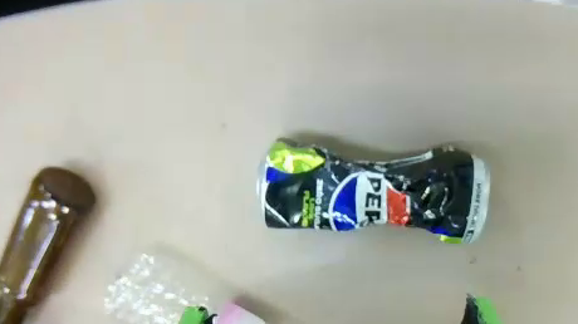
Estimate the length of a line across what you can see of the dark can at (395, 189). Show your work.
Real span ≈ 12.6 cm
Edge pixels: (260, 178), (488, 197)
Span in the image = √((488 - 260)² + (197 - 178)²) = 229 px
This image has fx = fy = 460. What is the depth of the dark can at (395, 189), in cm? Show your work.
Distance from the camera = focal length × real span / span in the image = 460 × 12.6 / 229 = 25.3 cm
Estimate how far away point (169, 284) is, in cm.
33.0
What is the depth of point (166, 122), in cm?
31.0
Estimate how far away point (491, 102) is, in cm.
28.1
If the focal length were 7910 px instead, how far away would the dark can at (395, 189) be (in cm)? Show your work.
Distance from the camera = focal length × real span / span in the image = 7910 × 12.6 / 229 = 435.2 cm
